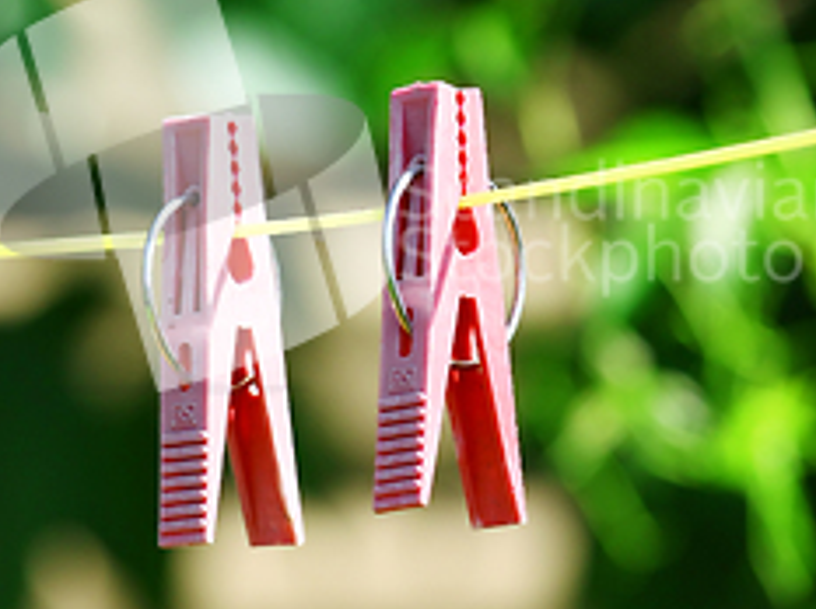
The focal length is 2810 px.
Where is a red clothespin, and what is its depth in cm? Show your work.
Position in the image: (218, 341)
Edge pixels: (204, 117), (253, 540)
Apparent span = √((253 − 204)² + (540 − 117)²) = 426 px
Actual span ≈ 7.2 cm
Depth = focal length × actual span / apparent span = 2810 × 7.2 / 426 = 47.5 cm
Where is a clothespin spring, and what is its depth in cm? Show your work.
Position in the image: (390, 253)
Edge pixels: (386, 208), (520, 316)
Apparent span = √((520 − 386)² + (316 − 208)²) = 172 px
Actual span ≈ 2.8 cm
Depth = focal length × actual span / apparent span = 2810 × 2.8 / 172 = 45.7 cm
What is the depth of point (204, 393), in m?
0.46
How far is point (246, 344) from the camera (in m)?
0.48
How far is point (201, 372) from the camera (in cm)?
46.0
